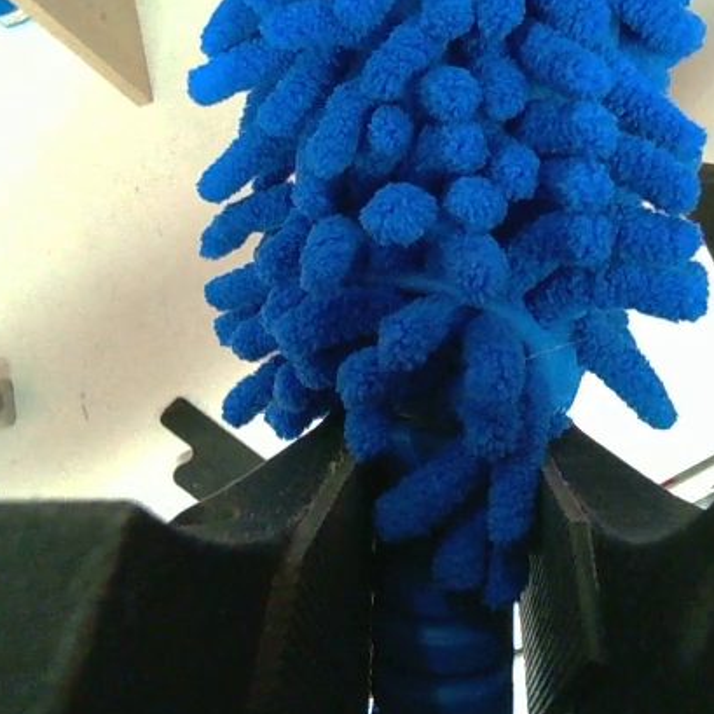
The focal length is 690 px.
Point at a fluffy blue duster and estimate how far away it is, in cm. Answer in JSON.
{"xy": [458, 171], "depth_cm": 10.1}
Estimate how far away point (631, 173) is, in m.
0.105
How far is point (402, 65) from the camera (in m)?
0.099
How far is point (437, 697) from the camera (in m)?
0.106
